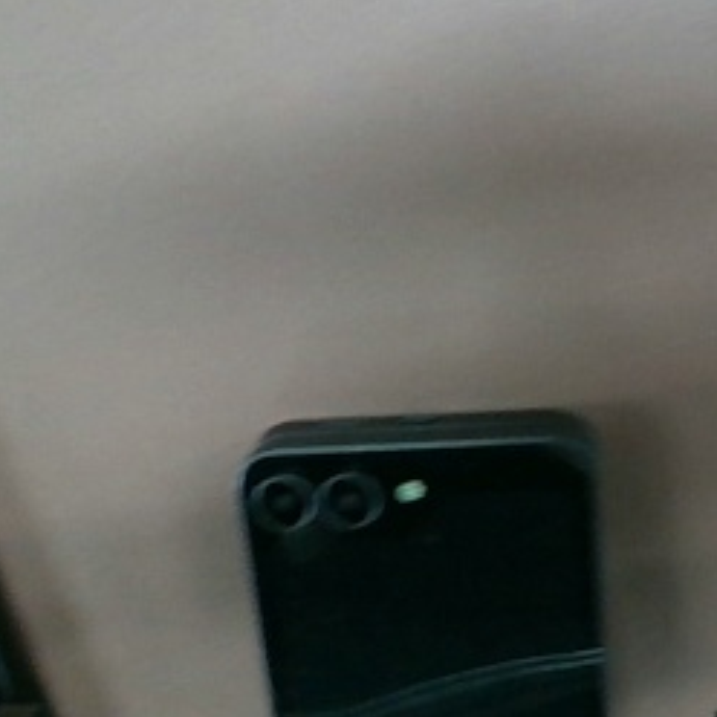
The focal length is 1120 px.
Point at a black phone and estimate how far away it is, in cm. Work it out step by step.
Position in the image: (423, 544)
Endpoints: (259, 612), (600, 599)
Size in pixels = sqrt((600 - 259)^2 + (612 - 599)^2) = 341 px
True size ≈ 6.9 cm
Depth = focal length * true size / size in pixels = 1120 * 6.9 / 341 = 22.7 cm
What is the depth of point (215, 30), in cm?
20.9
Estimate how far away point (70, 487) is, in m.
0.24
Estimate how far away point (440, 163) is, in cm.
21.3
